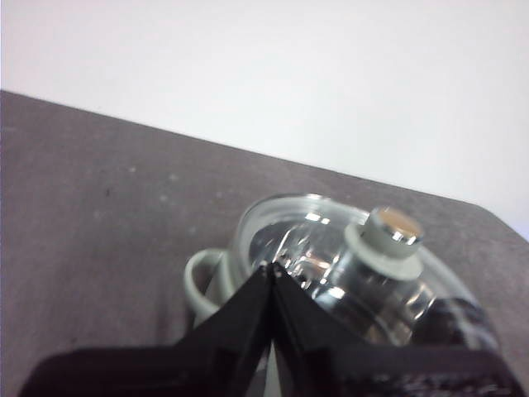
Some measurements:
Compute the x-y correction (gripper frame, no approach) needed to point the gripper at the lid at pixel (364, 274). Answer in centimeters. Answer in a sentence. The gripper should go 7.5 cm to the right and 9.1 cm down.
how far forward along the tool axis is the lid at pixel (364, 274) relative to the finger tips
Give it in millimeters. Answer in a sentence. Along the gripper's pointing direction, the lid at pixel (364, 274) lies ahead of the fingertips by 147 mm.
